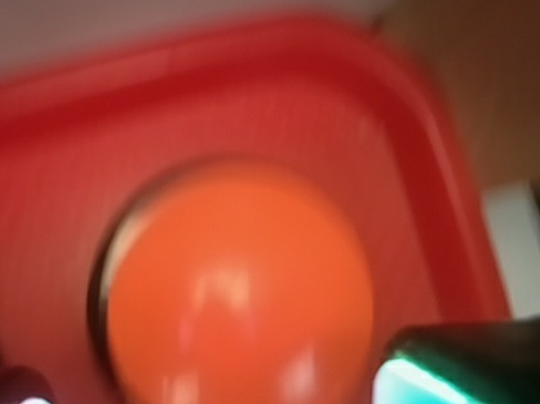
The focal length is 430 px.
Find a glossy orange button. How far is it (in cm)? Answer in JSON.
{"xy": [238, 282], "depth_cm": 10.8}
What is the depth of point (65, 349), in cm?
13.5
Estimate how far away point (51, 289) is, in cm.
13.7
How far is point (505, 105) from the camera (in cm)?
12.6
